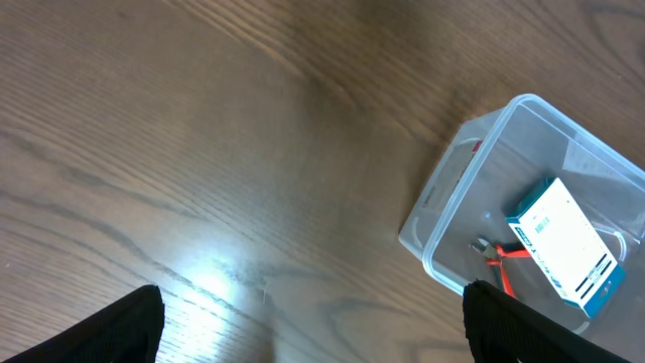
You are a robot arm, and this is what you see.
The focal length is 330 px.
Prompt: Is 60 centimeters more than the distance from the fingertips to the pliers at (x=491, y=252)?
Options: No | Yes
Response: Yes

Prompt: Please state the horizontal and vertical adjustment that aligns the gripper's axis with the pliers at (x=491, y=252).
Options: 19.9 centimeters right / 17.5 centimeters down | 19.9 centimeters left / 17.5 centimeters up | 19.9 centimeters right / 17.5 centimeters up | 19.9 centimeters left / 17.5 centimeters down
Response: 19.9 centimeters right / 17.5 centimeters down

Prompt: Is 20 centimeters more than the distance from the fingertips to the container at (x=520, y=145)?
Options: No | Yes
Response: No

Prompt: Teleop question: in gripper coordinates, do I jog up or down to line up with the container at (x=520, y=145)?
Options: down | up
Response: down

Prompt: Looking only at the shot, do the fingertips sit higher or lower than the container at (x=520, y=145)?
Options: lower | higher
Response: lower

